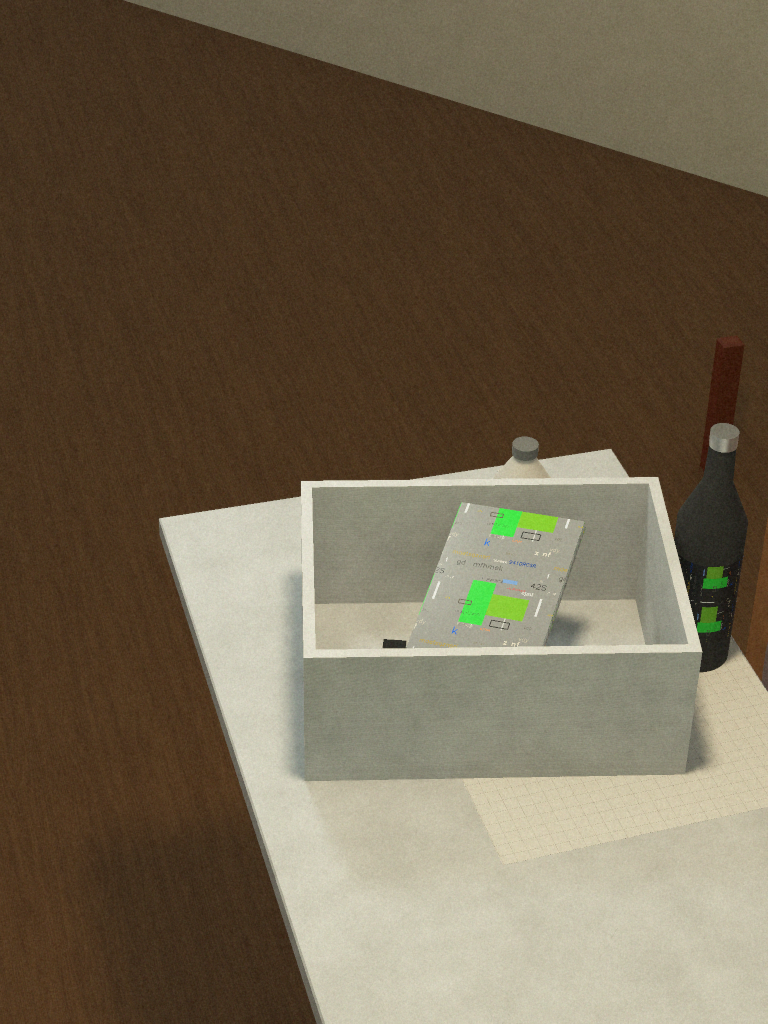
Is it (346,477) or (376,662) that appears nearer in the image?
(376,662)

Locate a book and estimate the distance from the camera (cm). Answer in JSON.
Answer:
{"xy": [498, 580], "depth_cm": 219.0}

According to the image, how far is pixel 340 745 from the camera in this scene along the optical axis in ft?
6.93

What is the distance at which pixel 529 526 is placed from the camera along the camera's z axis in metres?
2.22

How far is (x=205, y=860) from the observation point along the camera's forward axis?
3309mm

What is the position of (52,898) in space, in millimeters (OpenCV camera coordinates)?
(-524, 611, 3238)

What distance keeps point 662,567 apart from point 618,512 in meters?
0.12

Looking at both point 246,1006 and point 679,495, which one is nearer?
point 246,1006

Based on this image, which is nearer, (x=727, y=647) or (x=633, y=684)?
(x=633, y=684)

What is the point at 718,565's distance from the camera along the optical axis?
2.20 meters

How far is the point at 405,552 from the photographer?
2329 millimetres

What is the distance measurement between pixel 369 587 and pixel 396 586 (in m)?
0.03

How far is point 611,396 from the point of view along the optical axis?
4.42m

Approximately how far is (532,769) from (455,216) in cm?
307.2

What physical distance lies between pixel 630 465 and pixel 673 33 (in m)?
1.41

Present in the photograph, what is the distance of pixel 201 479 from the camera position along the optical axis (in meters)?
4.15

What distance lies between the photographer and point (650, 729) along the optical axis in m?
2.12

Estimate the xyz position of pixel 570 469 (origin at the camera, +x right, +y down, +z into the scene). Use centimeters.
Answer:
(23.7, -5.4, 259.6)
